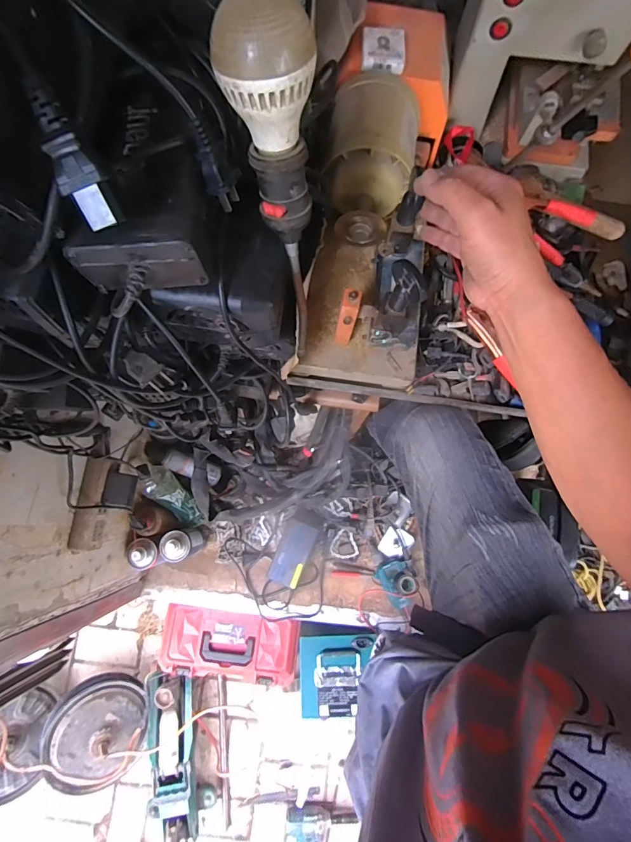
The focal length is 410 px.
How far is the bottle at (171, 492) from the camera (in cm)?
91.1
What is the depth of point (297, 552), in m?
0.944
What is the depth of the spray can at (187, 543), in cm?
92.6
